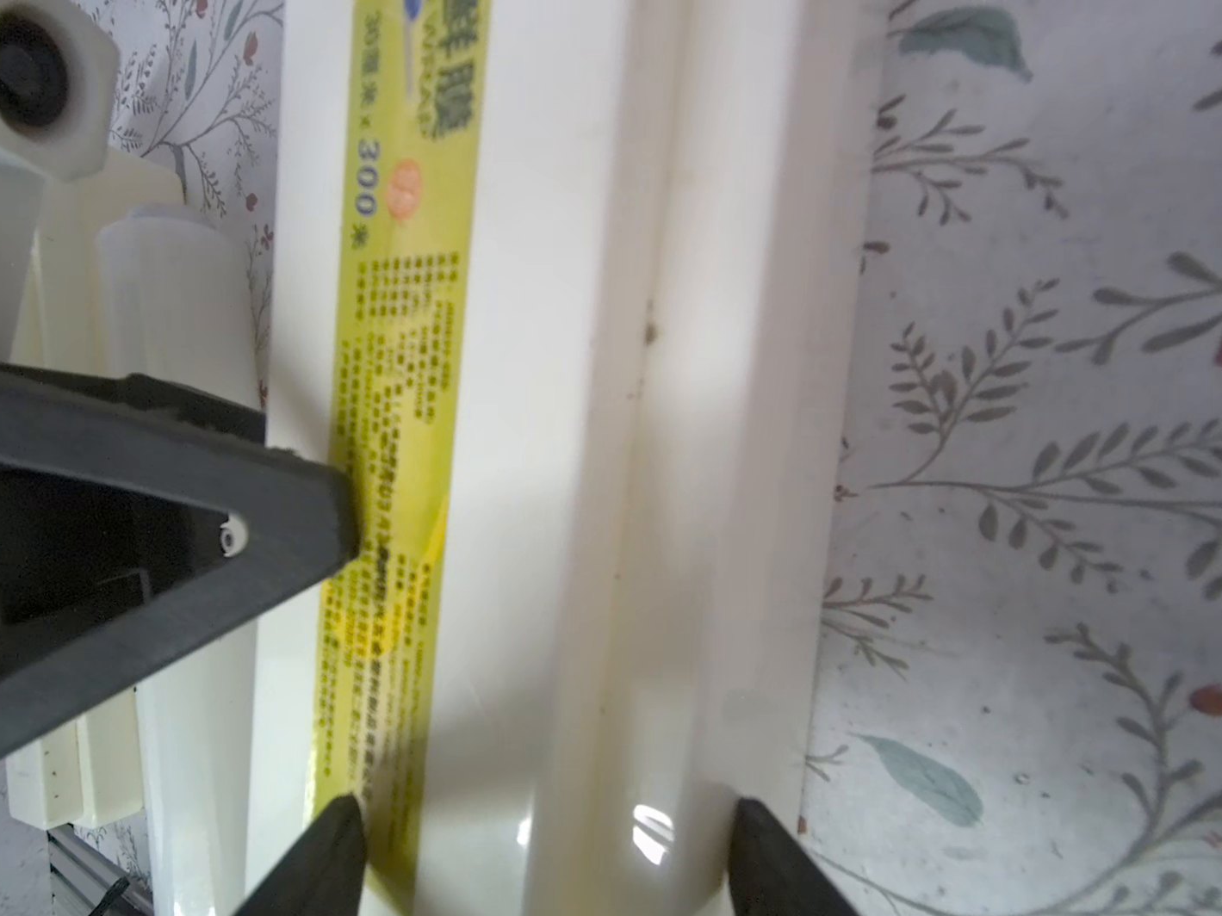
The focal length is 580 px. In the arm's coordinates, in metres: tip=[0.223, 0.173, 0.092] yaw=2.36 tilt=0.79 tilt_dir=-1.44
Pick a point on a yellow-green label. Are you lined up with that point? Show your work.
Yellow-green label: at (418, 45)
Going straight down, the gripper lands at: (548, 836)
Gap right in the image: about -0.016 m
Gap up in the image: about 0.118 m
Image right, in the arm's axes = (cos(yaw), sin(yaw)) = (cos(2.36), sin(2.36)) = (-0.710, 0.704)
Image up, in the arm's axes = (-sin(yaw), cos(yaw)) = (-0.704, -0.710)
Move = gap right * image right + gap up * image up = -0.016 * (-0.710, 0.704) + 0.118 * (-0.704, -0.710) = (-0.072, -0.095) m
Goal = tip + move = (0.223, 0.173) + (-0.072, -0.095) = (0.151, 0.078) m
Distance to move = sqrt((-0.072)^2 + (-0.095)^2) = 0.119 m
Lined up (within 0.02 m)? 0.119 >= 0.02, so no
